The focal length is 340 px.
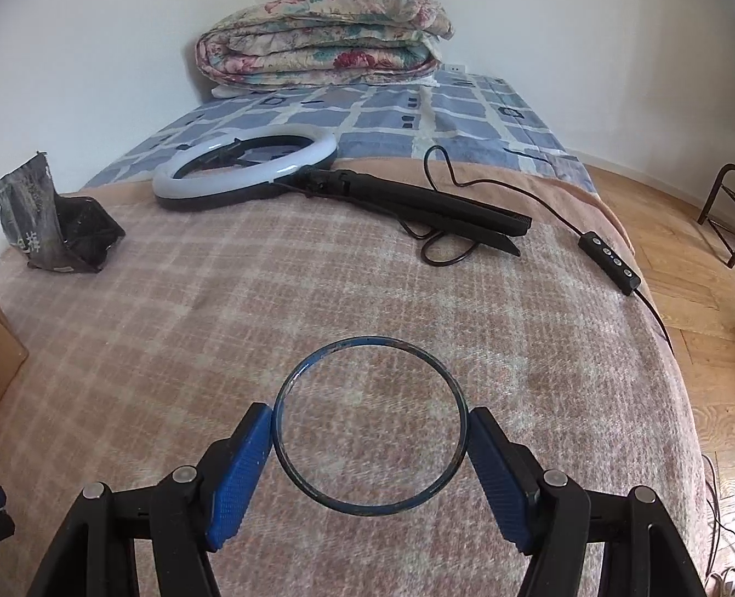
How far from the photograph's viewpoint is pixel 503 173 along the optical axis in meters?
0.360

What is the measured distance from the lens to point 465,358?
192 millimetres

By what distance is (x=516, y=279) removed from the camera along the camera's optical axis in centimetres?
23.8

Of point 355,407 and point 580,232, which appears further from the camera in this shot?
point 580,232

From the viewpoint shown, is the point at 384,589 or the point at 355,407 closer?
the point at 384,589

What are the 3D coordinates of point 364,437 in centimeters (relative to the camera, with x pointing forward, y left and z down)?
(16.1, 0.1, 7.0)

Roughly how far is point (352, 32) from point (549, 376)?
95.0 centimetres

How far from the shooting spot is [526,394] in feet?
0.565

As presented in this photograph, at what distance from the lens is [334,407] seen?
0.174 m

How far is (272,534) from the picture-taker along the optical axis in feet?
0.412

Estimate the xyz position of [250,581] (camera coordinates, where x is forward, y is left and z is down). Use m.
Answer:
(0.108, 0.055, 0.130)

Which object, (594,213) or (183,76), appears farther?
(183,76)

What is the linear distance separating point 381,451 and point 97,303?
0.280m

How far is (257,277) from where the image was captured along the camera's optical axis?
0.247m

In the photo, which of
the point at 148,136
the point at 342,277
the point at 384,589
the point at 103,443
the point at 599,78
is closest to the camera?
the point at 384,589

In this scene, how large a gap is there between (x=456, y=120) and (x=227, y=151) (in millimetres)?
420

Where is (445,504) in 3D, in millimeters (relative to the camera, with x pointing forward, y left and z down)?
(134, -37, 96)

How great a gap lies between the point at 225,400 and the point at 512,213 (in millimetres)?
255

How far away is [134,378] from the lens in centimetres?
18.7

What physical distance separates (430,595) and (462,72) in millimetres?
1494

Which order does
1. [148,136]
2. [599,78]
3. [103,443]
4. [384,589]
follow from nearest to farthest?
[384,589]
[103,443]
[148,136]
[599,78]

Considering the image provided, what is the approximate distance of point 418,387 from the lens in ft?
0.593

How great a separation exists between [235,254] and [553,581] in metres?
0.288
